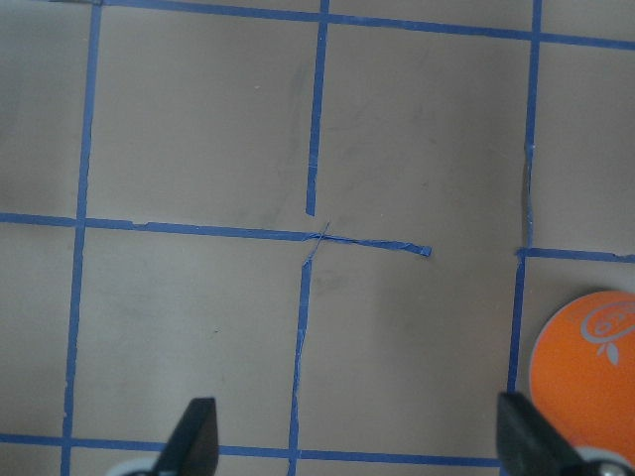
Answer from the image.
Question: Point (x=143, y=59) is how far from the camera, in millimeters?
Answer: It's about 492 millimeters away.

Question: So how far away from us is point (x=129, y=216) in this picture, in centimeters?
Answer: It's about 49.4 centimeters away.

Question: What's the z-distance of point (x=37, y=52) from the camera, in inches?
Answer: Close to 19.2 inches.

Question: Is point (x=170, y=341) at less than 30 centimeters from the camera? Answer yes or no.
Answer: no

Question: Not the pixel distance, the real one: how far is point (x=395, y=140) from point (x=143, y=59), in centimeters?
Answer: Close to 28.5 centimeters.

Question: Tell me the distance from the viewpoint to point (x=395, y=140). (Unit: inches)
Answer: Estimated at 19.9 inches.

